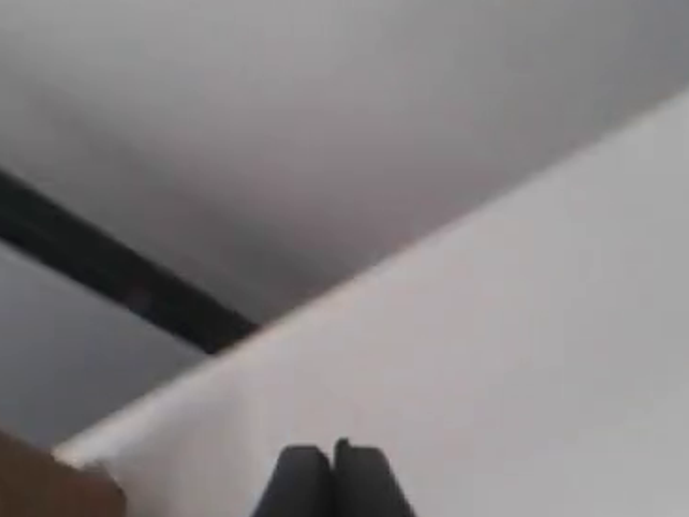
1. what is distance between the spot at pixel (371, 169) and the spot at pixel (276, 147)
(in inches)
4.6 in
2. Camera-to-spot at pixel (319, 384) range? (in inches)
22.7 in
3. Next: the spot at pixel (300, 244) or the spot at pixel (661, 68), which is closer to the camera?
The spot at pixel (661, 68)
